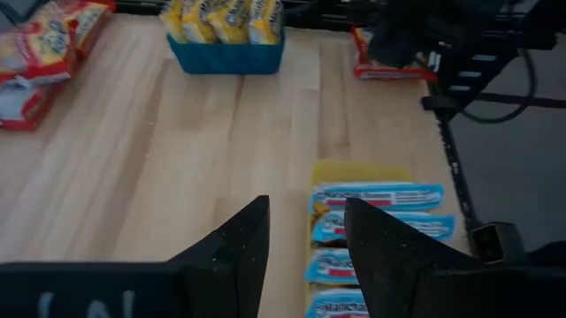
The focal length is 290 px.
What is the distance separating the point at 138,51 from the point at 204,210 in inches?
13.34

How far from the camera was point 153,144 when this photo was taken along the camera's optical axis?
0.42 metres

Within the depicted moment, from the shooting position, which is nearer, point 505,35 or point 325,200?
point 325,200

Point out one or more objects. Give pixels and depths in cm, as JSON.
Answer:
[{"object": "blue tray", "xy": [225, 55], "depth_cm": 46.0}]

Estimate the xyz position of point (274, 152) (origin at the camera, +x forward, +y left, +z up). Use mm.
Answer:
(425, 15, 14)

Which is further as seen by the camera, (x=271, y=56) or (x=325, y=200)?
(x=271, y=56)

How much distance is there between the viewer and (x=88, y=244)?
0.34m

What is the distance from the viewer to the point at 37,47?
0.42m

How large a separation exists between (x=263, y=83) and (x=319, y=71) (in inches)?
4.17

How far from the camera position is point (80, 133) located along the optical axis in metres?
0.42

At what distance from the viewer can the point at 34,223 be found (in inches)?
13.81

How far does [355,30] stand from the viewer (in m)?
0.51

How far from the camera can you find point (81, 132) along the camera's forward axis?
1.384 feet

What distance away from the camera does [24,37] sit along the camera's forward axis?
0.43m

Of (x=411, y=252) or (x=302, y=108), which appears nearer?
(x=411, y=252)

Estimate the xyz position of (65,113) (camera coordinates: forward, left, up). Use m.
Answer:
(0.437, 0.338, 0.074)

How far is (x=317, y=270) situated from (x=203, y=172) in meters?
0.23

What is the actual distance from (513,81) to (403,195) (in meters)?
0.54
